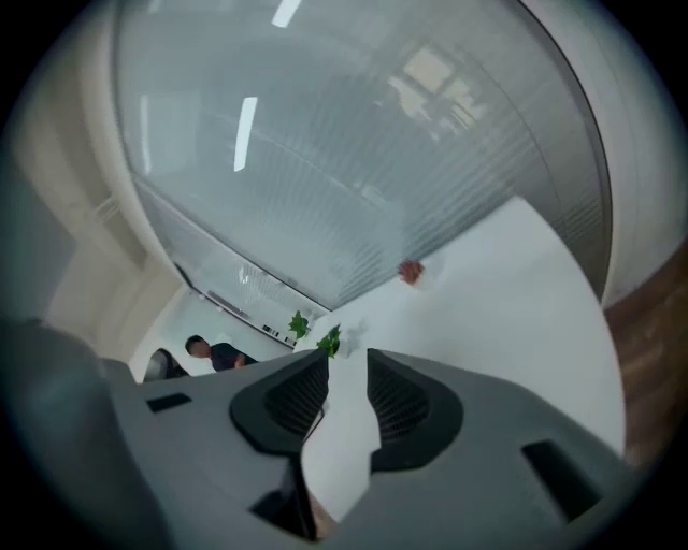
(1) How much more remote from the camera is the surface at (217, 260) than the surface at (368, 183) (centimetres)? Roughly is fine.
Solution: 48 centimetres.
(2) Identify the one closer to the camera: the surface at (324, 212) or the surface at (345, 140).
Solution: The surface at (345, 140).
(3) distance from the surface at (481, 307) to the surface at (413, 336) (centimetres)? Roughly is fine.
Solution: 15 centimetres.
